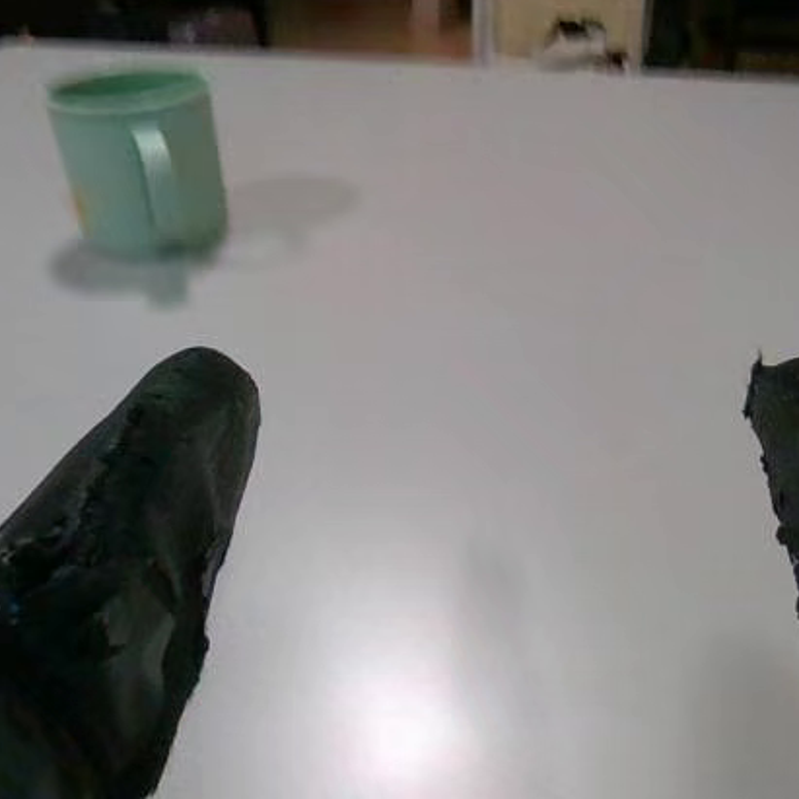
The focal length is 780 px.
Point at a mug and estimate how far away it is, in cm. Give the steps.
Position in the image: (138, 160)
Edges: (65, 175), (219, 150)
Size in the image = sqrt((219 - 65)^2 + (175 - 150)^2) = 156 px
Actual size ≈ 7.2 cm
Distance from the camera = focal length * actual size / size in the image = 780 * 7.2 / 156 = 36.0 cm
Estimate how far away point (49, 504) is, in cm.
6.4
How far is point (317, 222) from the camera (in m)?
0.425
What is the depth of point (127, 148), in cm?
35.6
